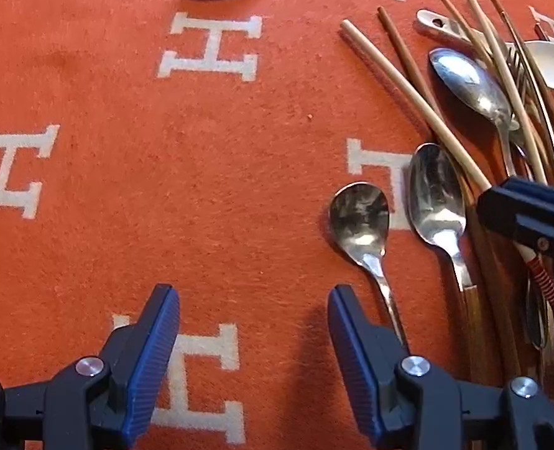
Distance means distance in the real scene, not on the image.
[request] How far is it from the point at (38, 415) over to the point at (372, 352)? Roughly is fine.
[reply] Approx. 8 cm.
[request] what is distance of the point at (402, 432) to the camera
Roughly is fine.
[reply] Approx. 7 cm.
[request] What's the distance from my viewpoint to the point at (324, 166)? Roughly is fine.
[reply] Approx. 16 cm.
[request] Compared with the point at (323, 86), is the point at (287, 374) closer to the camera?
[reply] Yes.
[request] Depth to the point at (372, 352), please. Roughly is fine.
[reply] Approx. 9 cm.
